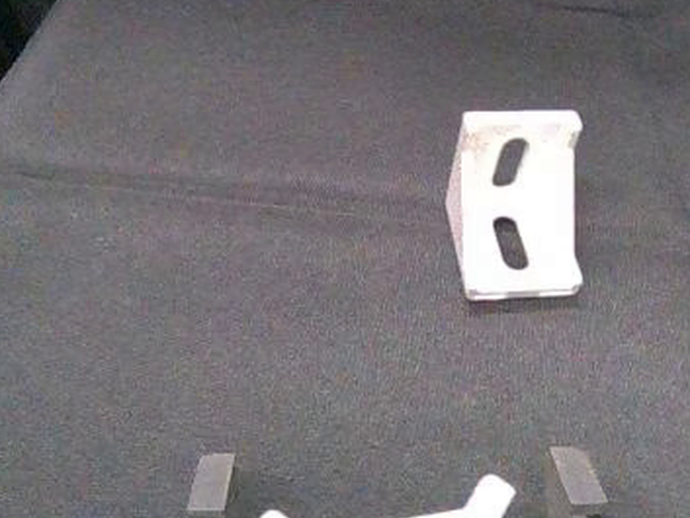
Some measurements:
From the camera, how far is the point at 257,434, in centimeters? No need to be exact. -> Depth: 21cm.
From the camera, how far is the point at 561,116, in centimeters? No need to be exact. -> Depth: 23cm.
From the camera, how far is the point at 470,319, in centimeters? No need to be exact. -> Depth: 23cm.
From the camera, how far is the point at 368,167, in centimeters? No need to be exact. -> Depth: 27cm.
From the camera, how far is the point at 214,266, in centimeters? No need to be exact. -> Depth: 24cm.
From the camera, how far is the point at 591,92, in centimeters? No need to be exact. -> Depth: 30cm.
